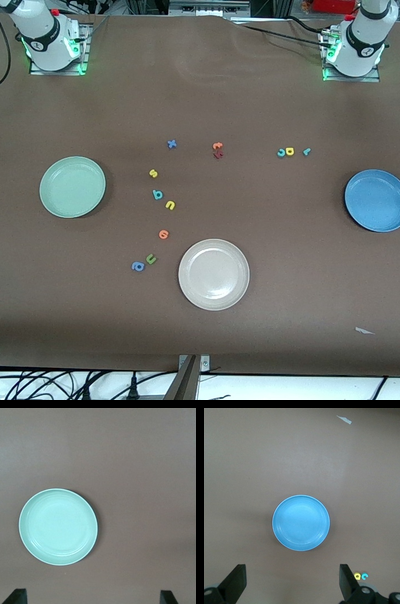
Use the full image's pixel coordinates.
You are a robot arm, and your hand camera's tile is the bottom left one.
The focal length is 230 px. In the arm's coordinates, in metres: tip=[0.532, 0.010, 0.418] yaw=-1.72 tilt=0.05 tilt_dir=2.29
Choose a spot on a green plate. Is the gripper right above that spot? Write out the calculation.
Green plate: pixel (58, 526)
Spot straight below the gripper: (110, 511)
Gap right in the picture: about -0.135 m
Gap up in the picture: about -0.037 m
Picture right, in the arm's axes = (cos(yaw), sin(yaw)) = (cos(-1.72), sin(-1.72)) = (-0.149, -0.989)
Picture up, in the arm's axes = (-sin(yaw), cos(yaw)) = (0.989, -0.149)
Move = gap right * picture right + gap up * picture up = -0.135 * (-0.149, -0.989) + (-0.037) * (0.989, -0.149) = (-0.016, 0.139) m
Target = tip + move = (0.532, 0.010) + (-0.016, 0.139) = (0.516, 0.149) m
Distance to move = sqrt((-0.016)^2 + 0.139^2) = 0.140 m
Lined up (within 0.02 m)? 0.140 >= 0.02, so no
